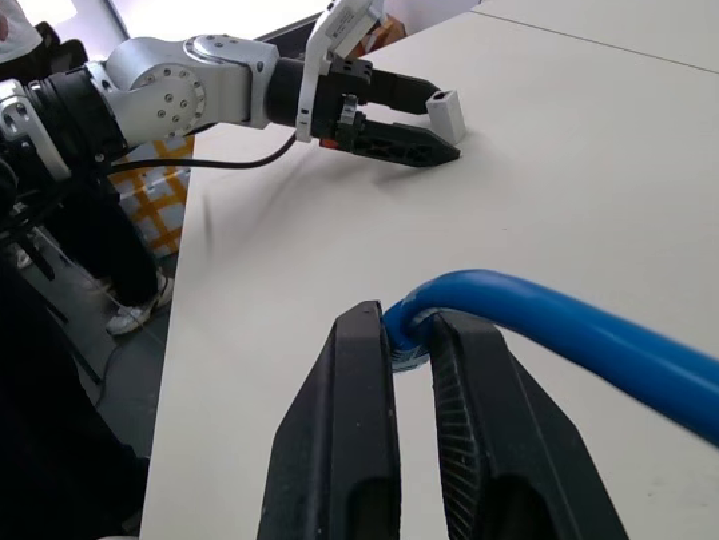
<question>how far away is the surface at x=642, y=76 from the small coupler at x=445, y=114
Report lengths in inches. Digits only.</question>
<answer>5.7</answer>
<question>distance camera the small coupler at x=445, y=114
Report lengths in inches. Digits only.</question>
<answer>15.1</answer>
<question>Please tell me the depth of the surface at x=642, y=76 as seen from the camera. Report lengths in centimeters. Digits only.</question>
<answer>38.3</answer>
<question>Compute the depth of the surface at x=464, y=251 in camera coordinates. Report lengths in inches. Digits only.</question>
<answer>11.3</answer>
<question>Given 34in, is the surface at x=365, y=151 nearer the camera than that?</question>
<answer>Yes</answer>
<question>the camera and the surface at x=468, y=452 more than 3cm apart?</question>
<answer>Yes</answer>
